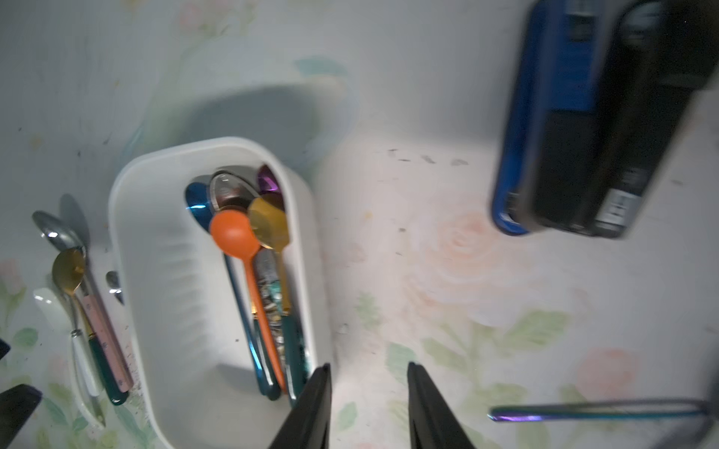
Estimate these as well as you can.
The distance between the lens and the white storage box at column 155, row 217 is 23.3 cm.
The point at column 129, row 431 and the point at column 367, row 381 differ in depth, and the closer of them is the point at column 367, row 381.
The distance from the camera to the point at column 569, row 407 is 21.3 cm.
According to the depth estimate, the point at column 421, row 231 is 22.2 cm from the camera.
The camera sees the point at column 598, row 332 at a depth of 20.3 cm.
